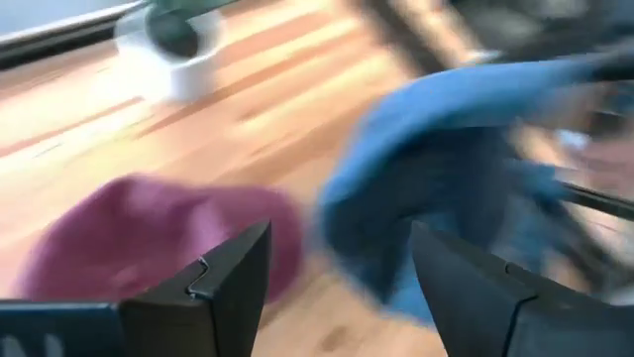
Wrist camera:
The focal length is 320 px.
**Question:** The cloth located at (149,223): left or right of the hand?
**Answer:** left

**Question:** How far forward along the gripper's pointing direction does the cloth located at (149,223) sit relative to the gripper's fingertips, in cm? Just the number.
**Answer:** 19.7

